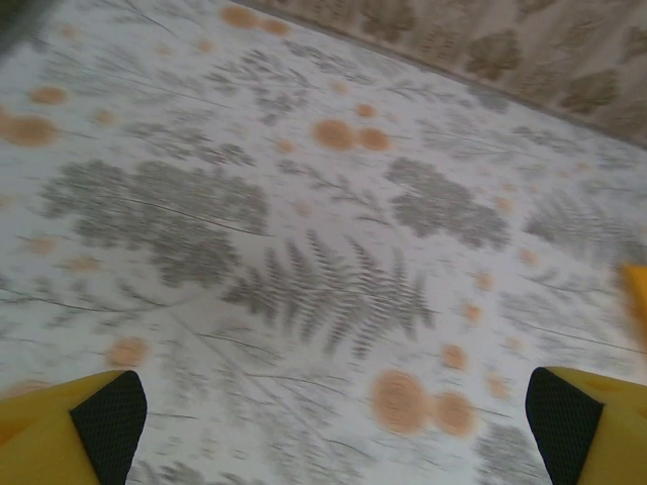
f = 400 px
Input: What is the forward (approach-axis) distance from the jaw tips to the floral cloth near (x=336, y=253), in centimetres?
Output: Around 20.6cm forward.
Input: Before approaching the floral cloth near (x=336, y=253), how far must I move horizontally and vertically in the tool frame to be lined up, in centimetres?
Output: The gripper should go 0.5cm right and 7.1cm down.
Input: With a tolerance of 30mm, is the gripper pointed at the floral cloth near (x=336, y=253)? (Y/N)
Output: N
